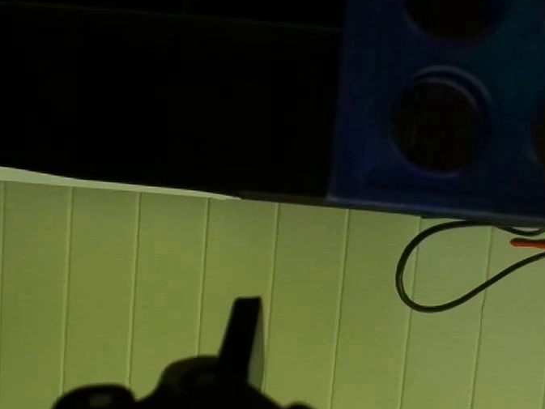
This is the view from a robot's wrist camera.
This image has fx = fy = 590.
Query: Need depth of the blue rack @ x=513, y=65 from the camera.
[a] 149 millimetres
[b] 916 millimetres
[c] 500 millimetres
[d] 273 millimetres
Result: a
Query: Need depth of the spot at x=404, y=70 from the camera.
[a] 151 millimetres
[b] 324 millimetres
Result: a
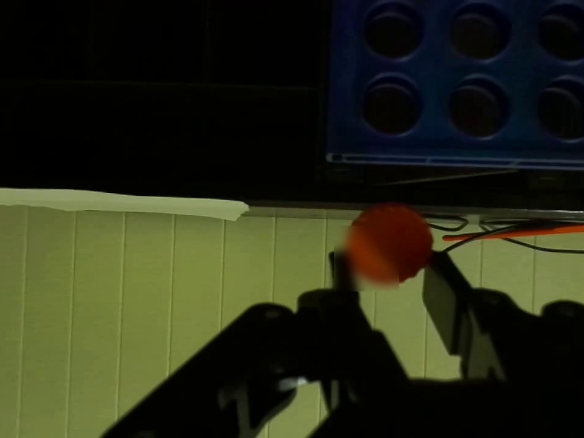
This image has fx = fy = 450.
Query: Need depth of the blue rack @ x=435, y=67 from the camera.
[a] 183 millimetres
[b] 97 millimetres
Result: a
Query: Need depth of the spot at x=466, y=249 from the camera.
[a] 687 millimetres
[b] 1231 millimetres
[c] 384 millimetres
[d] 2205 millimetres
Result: a
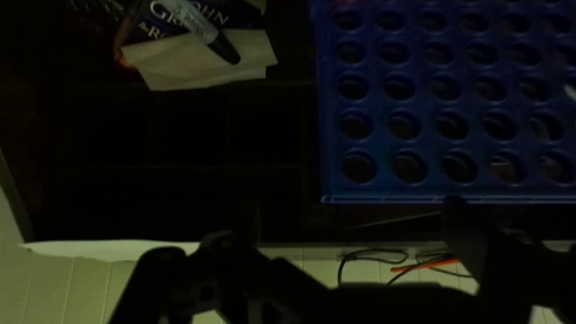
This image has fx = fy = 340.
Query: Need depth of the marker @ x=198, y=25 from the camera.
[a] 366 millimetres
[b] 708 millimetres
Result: a
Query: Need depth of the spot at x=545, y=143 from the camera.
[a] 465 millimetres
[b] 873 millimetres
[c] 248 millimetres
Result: c
